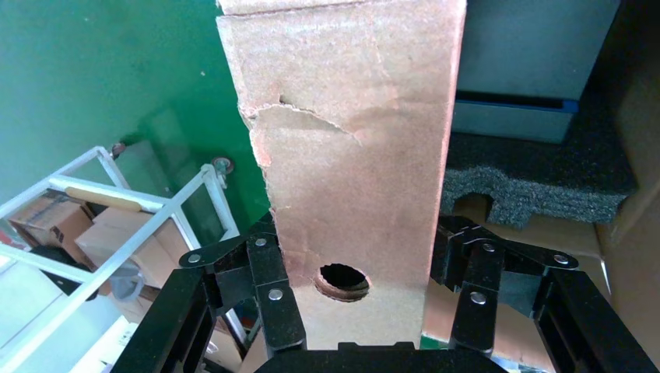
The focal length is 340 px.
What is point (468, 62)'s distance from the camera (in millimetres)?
388

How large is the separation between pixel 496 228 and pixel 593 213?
98 mm

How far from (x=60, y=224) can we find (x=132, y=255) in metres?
0.42

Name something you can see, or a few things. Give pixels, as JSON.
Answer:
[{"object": "small cardboard box", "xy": [359, 155]}]

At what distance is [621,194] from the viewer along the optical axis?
0.32 metres

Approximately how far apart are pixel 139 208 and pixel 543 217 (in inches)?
54.41

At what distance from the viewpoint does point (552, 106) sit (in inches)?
14.96

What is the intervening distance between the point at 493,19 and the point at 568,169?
0.18 meters

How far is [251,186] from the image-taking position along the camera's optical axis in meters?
1.61

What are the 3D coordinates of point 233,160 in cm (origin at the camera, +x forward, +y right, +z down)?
(153.2, -44.3, -13.7)

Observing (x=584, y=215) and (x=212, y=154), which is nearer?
(x=584, y=215)

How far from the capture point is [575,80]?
1.183 feet

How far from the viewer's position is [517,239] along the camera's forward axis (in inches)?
15.58

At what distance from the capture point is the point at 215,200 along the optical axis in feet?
5.04

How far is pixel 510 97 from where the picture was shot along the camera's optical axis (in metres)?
0.39

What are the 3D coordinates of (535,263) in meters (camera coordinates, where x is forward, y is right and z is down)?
(0.110, 0.067, 0.024)

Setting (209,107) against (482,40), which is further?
(209,107)

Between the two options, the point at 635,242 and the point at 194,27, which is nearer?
the point at 635,242
